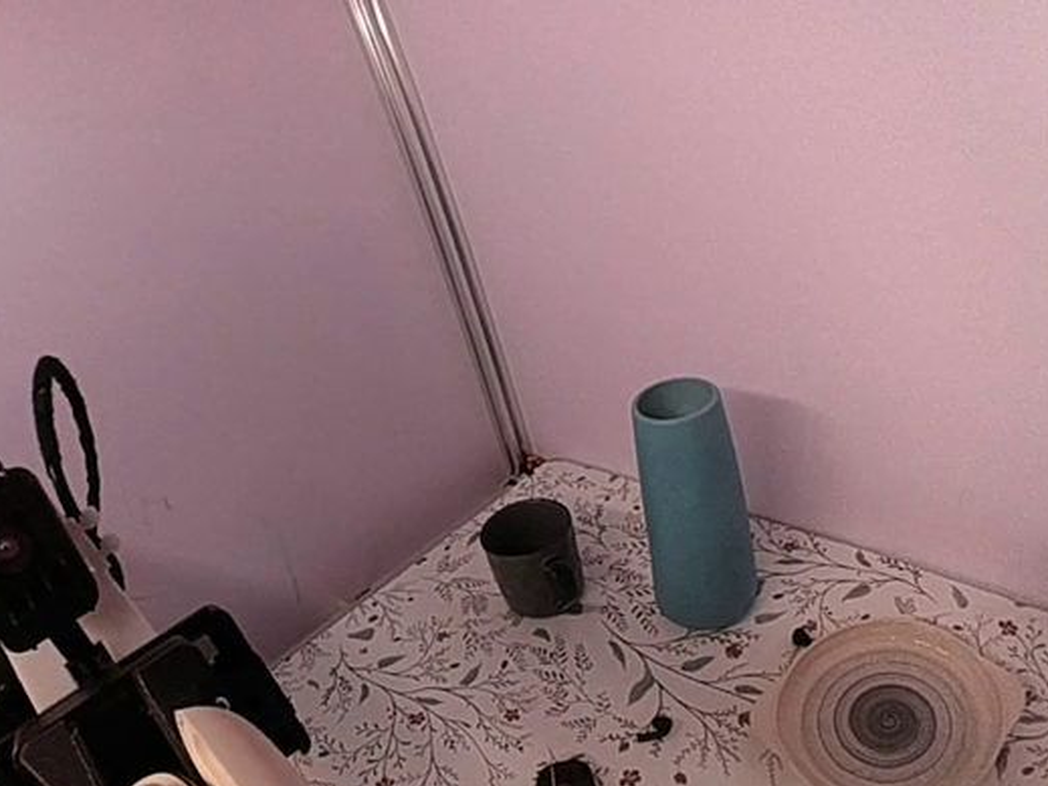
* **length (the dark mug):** 4.6 inches
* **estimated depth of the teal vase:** 19.9 inches
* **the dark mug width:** 3.2 inches
